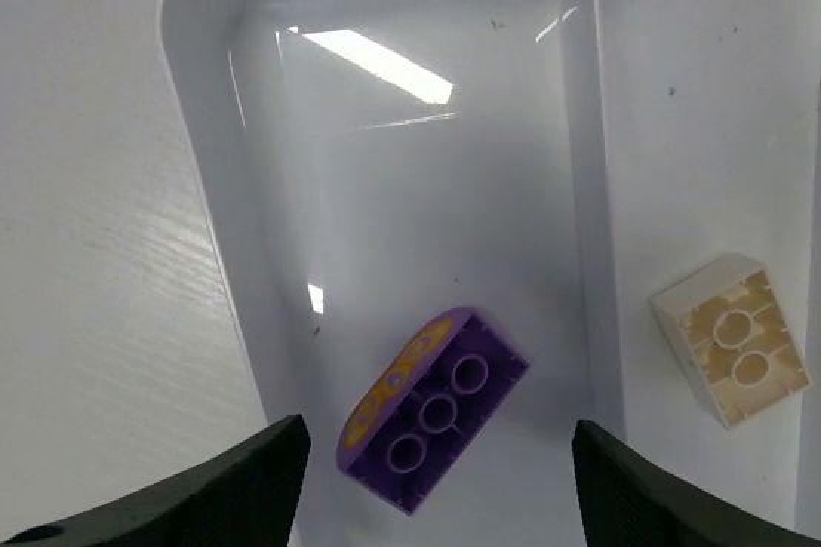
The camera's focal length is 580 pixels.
Before I pick it up, is the purple lego wider than 0.9 in? yes
Estimate the actual length of the purple lego. Answer in inches. 2.4 in
